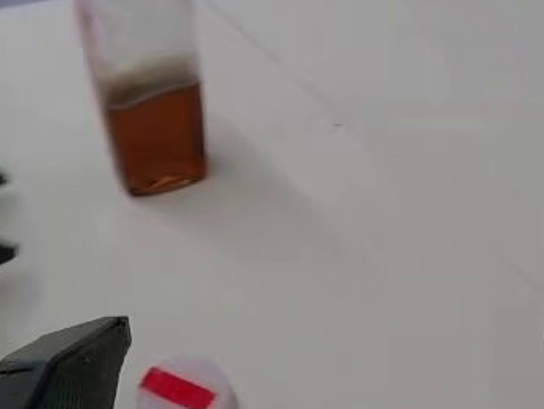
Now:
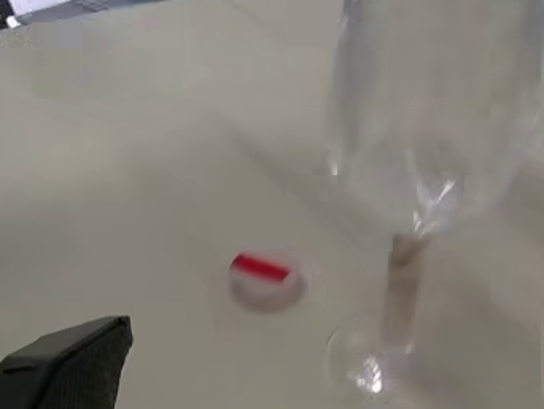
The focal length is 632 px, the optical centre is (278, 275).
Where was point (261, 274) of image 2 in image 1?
[179, 399]
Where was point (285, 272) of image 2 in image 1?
[211, 395]
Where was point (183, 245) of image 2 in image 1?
hidden
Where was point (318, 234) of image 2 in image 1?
[265, 324]
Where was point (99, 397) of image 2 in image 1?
on the gripper
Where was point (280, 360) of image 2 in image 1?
out of view
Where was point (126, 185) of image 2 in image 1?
[41, 243]
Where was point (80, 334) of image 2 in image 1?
on the gripper
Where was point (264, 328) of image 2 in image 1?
out of view
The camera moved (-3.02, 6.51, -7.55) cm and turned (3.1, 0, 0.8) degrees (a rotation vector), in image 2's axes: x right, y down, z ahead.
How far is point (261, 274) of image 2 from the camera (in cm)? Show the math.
Same point in image 1: (179, 399)
Lens distortion: small
Corrected for the turn = (179, 399) rotated by (-3.1, 0, -0.8) degrees = (180, 436)
Parallax in y = 436 - 274 = 162 px
Pixels from centre = 436 - 275 = 161 px
Depth = (focal length * move down - pixels from centre * move ahead) / parallax = (632 * 6.51 - 161 * (-7.55)) / 162 = (4114.32 - (-1215.55)) / 162 = 5329.87 / 162 = 32.9 cm
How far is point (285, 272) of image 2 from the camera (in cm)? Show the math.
Same point in image 1: (211, 395)
Lens distortion: small
Corrected for the turn = (211, 395) rotated by (-3.1, 0, -0.8) degrees = (212, 432)
Parallax in y = 432 - 272 = 160 px
Pixels from centre = 432 - 275 = 157 px
Depth = (focal length * move down - pixels from centre * move ahead) / parallax = (632 * 6.51 - 157 * (-7.55)) / 160 = (4114.32 - (-1185.35)) / 160 = 5299.67 / 160 = 33.1 cm
